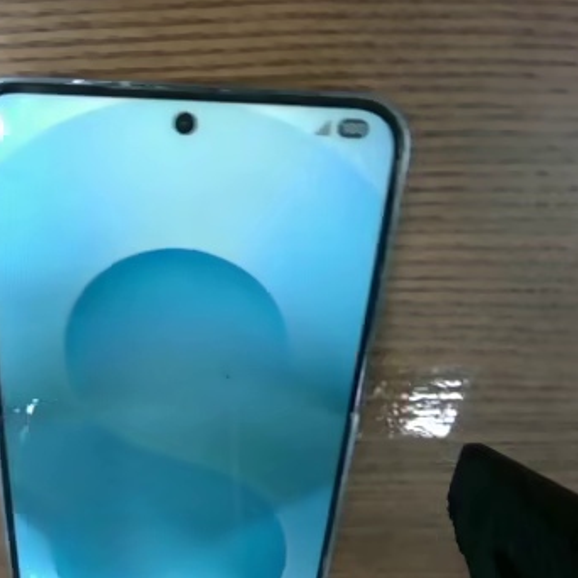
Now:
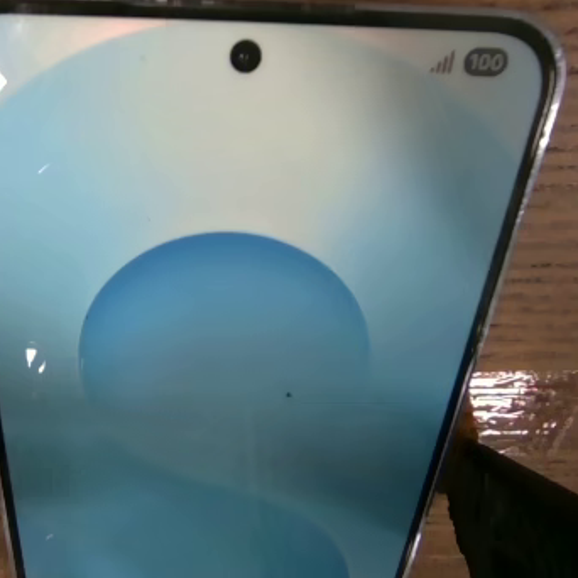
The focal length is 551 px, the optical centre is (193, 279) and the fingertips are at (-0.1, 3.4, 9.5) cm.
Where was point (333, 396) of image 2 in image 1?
[266, 381]
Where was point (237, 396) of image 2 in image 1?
[189, 380]
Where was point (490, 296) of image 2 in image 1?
[376, 298]
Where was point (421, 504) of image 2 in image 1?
[339, 474]
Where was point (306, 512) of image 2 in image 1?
[250, 482]
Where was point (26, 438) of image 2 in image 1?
[22, 417]
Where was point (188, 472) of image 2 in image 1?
[151, 445]
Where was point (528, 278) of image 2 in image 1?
[411, 287]
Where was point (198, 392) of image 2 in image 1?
[158, 376]
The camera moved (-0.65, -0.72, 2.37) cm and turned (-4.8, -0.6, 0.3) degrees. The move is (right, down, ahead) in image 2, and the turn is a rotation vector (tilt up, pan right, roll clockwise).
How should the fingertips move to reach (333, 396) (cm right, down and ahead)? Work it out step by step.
Match in image 1: (266, 381)
Lens distortion: small
Corrected for the turn = (266, 381) rotated by (4.8, 0.6, -0.3) degrees = (271, 334)
Parallax in x = 271 − 333 = -62 px
Pixels from centre = 271 − 193 = 78 px
Depth = (focal length × move right − pixels from centre × move ahead) ÷ parallax = (551 × (-0.65) − 78 × 2.37) ÷ (-62) = (-358.15 − 184.86) ÷ (-62) = -543.01 ÷ (-62) = 8.8 cm
Right of the camera = (x − centre x) × depth ÷ focal length = (333 − 193) × 8.8 ÷ 551 = 2.2 cm
Down from the camera = (y − centre y) × depth ÷ focal length = (396 − 279) × 8.8 ÷ 551 = 1.9 cm
Offset = (right, down, depth) − fingertips = (2.2, 1.9, 8.8) − (-0.1, 3.4, 9.5) = (2.3, -1.5, -0.7) cm
Would the fingertips close on that exact spot? maybe
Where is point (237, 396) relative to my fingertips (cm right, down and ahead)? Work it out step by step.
Match in image 1: (189, 380)
Lens distortion: small
Corrected for the turn = (189, 380) rotated by (4.8, 0.6, -0.3) degrees = (195, 333)
Parallax in y = 333 − 396 = -63 px
Pixels from centre = 333 − 279 = 54 px
Depth = (focal length × move down − pixels from centre × move ahead) ÷ parallax = (551 × (-0.72) − 54 × 2.37) ÷ (-63) = (-396.72 − 127.98) ÷ (-63) = -524.7 ÷ (-63) = 8.3 cm
Right of the camera = (x − centre x) × depth ÷ focal length = (237 − 193) × 8.3 ÷ 551 = 0.7 cm
Down from the camera = (y − centre y) × depth ÷ focal length = (396 − 279) × 8.3 ÷ 551 = 1.8 cm
Offset = (right, down, depth) − fingertips = (0.7, 1.8, 8.3) − (-0.1, 3.4, 9.5) = (0.8, -1.6, -1.2) cm
Would the fingertips close on that exact spot? no
